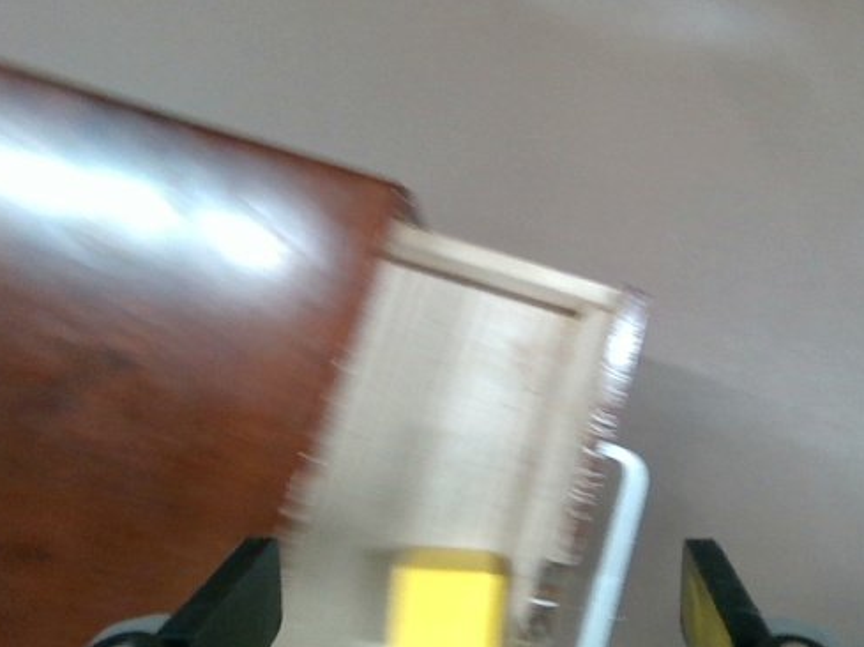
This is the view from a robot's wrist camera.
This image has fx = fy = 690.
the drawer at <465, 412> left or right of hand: left
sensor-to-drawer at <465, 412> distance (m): 0.40
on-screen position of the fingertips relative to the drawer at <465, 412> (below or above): below
